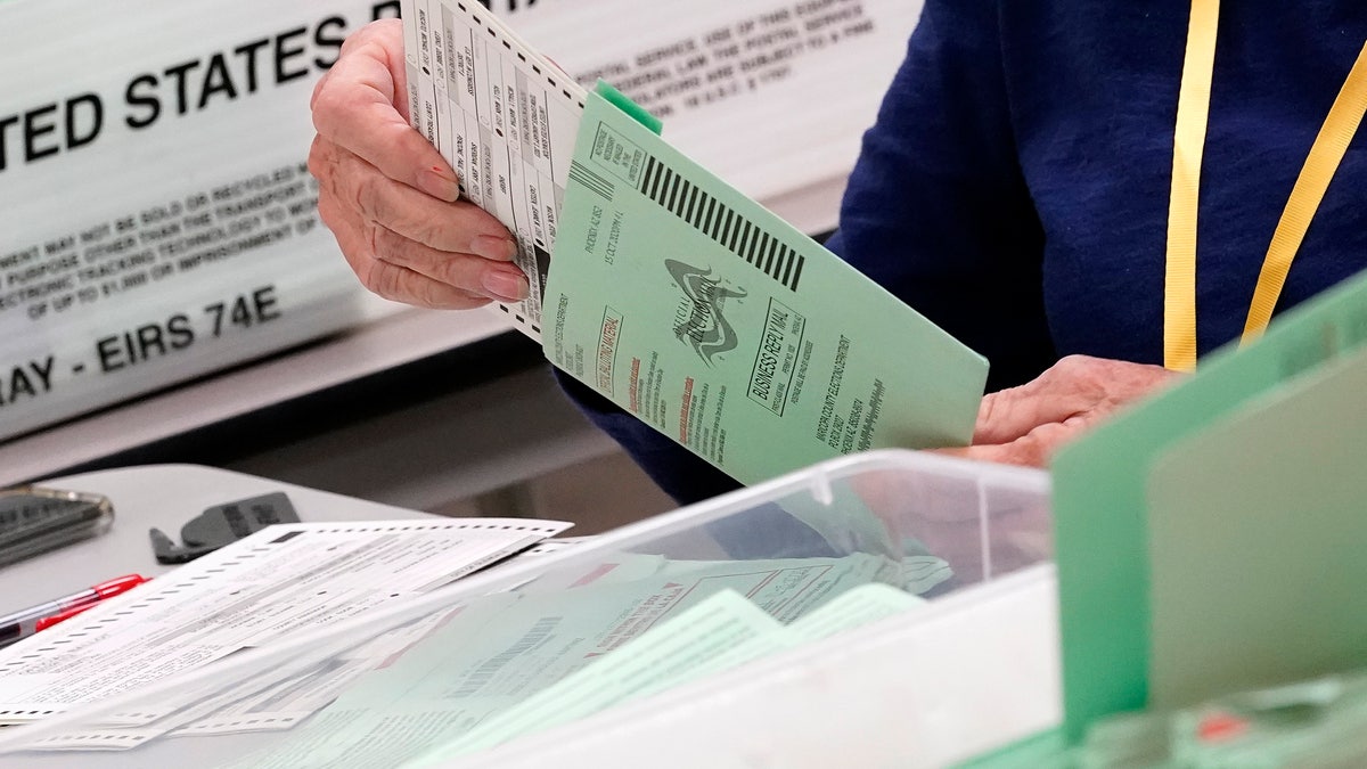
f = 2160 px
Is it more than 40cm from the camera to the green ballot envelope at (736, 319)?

Yep

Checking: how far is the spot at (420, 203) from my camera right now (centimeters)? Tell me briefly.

The spot at (420, 203) is at a depth of 86.8cm.

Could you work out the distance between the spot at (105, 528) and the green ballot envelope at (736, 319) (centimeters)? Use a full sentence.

The spot at (105, 528) and the green ballot envelope at (736, 319) are 47.9cm apart.

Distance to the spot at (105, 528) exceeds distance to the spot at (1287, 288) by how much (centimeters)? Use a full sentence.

The additional distance from the camera to the spot at (105, 528), beyond the spot at (1287, 288), is 23.4cm.

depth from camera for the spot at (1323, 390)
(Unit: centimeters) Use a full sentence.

The range from the camera to the spot at (1323, 390) is 45.6cm.

